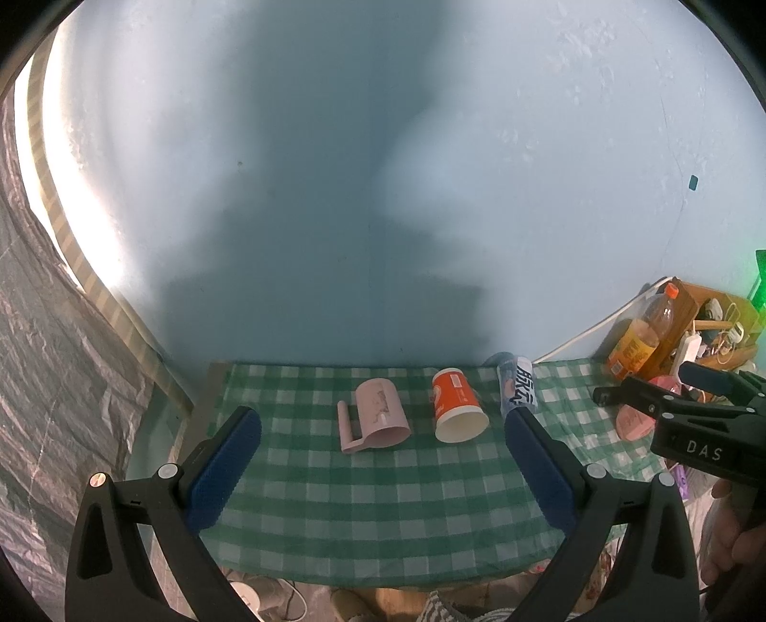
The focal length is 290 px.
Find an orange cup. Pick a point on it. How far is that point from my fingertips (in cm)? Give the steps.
Where the fingertips would meet: pixel (380, 398), depth ≈ 13.1 cm
Orange cup: pixel (456, 403), depth ≈ 43.0 cm
Ahead = object depth − fingertip depth = 43.0 − 13.1 = 29.9 cm
Right of the fingertips ≈ 11.6 cm
Down from the fingertips ≈ 9.1 cm
Distance = √(ahead² + right² + down²) = √(29.9² + 11.6² + 9.1²) = 33.3 cm
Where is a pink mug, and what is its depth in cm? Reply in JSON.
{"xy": [375, 419], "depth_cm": 41.8}
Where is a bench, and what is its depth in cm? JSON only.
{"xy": [374, 507], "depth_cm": 37.8}
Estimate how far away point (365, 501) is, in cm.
38.5
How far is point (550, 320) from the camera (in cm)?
49.6
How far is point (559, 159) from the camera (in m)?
0.293
